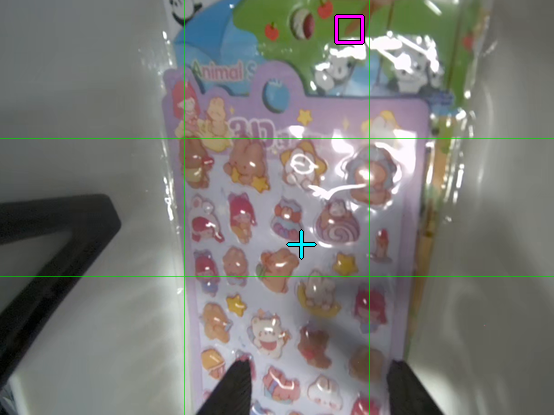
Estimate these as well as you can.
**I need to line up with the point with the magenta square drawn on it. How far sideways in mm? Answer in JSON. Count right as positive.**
{"right_mm": 6}

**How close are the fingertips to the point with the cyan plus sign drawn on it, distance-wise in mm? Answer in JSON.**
{"value_mm": 40}

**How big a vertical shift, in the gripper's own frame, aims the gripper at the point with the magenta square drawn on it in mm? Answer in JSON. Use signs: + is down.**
{"down_mm": -90}

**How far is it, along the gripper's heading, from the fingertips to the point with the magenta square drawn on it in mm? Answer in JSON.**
{"value_mm": 33}

